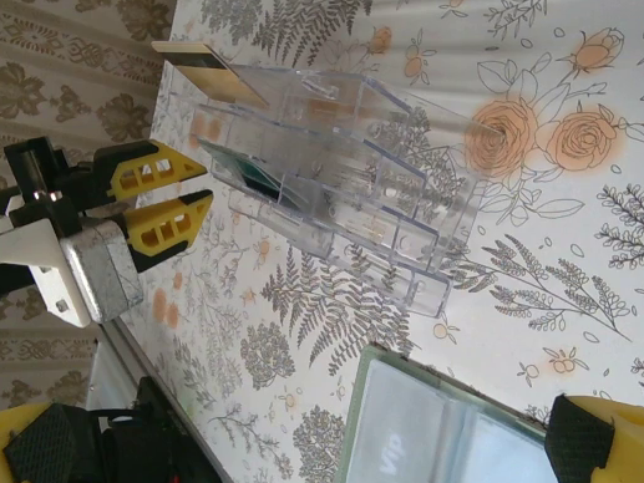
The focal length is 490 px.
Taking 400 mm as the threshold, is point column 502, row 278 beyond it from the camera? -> nope
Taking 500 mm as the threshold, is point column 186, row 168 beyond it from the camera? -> nope
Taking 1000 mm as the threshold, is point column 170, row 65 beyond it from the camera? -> nope
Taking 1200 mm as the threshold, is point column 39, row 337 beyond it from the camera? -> nope
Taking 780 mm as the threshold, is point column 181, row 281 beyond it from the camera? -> nope
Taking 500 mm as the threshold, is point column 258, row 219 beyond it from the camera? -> nope
